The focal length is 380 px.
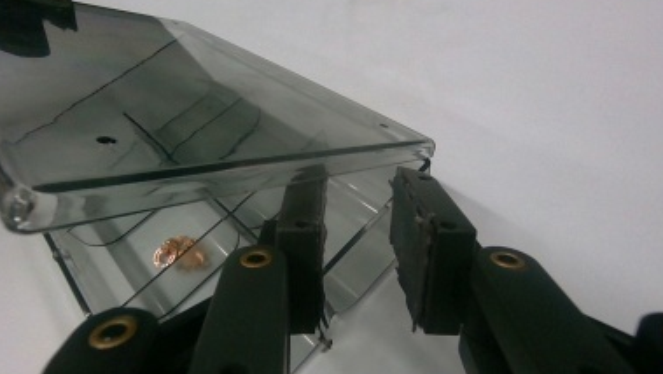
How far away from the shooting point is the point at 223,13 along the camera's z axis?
0.342 metres

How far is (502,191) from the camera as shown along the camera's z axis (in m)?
0.178

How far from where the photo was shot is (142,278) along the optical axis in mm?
180

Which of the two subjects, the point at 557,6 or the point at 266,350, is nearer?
the point at 266,350

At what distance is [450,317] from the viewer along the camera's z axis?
0.259 ft

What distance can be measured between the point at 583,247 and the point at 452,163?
6.6cm

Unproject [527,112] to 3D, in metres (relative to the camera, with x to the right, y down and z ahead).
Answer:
(0.104, -0.040, 0.204)

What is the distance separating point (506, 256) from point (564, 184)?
12.4 centimetres

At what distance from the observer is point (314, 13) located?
309 millimetres

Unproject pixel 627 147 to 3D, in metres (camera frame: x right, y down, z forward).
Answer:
(0.138, -0.018, 0.180)

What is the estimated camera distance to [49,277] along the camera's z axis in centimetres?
19.6

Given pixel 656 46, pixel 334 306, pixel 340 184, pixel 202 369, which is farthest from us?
pixel 656 46

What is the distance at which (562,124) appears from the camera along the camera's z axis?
0.640 feet

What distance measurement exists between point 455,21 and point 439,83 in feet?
0.218

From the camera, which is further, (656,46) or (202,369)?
(656,46)

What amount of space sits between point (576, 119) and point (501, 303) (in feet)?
0.569

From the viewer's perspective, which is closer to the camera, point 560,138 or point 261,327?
point 261,327

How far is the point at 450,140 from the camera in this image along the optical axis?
202 millimetres

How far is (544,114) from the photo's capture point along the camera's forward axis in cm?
20.1

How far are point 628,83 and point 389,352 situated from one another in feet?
0.622

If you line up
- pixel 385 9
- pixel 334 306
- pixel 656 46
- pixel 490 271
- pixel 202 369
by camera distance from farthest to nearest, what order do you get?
pixel 385 9 > pixel 656 46 > pixel 334 306 > pixel 490 271 > pixel 202 369

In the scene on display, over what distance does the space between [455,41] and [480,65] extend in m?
0.031

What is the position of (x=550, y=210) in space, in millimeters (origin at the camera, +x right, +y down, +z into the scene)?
(96, 10, 168)
